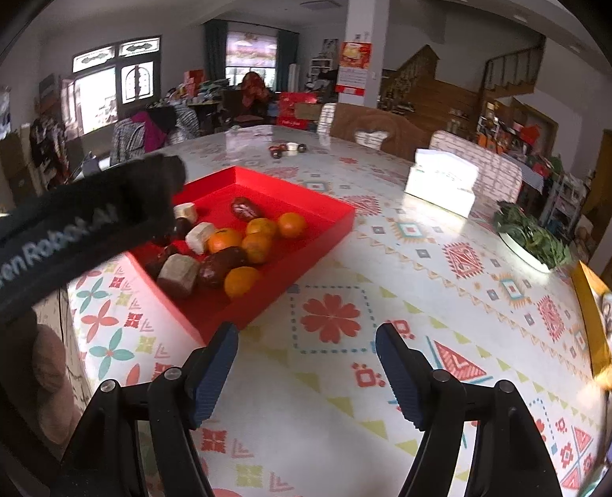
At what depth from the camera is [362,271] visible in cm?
25.6

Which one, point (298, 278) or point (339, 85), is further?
point (339, 85)

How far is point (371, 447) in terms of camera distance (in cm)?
11.6

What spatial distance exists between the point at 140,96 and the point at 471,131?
5674 mm

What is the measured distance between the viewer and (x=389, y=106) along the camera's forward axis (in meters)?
3.04

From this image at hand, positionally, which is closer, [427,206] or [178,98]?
[427,206]

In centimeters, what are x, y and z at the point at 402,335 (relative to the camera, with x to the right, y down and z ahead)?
(8.5, 7.6, 19.3)

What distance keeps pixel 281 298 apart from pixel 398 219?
236mm

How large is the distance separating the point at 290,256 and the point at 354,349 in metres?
0.09

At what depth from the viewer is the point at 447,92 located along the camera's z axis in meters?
2.94

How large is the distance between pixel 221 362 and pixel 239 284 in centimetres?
10.6

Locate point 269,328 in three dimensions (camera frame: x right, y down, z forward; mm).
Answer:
(-30, 66, 191)

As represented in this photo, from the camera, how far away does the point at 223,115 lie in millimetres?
3051

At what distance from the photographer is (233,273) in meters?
0.19

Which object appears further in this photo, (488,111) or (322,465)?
(488,111)

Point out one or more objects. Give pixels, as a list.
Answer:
- black strap (72,230)
- yellow box (591,324)

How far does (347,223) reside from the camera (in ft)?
0.95

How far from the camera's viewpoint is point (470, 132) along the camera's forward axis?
6.820 feet
